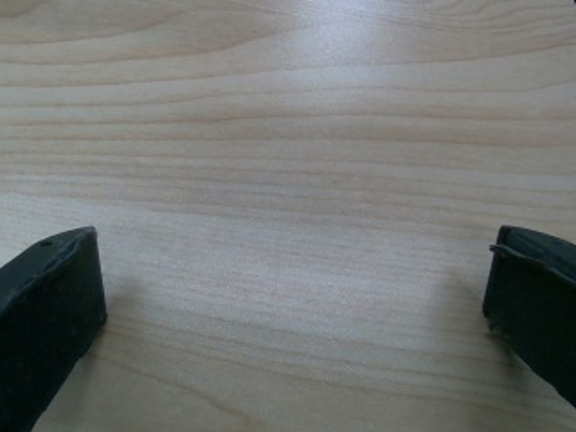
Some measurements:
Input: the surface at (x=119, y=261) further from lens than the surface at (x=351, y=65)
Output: nope
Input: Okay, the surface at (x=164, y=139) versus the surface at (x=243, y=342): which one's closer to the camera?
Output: the surface at (x=243, y=342)
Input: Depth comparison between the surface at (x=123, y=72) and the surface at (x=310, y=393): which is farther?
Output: the surface at (x=123, y=72)
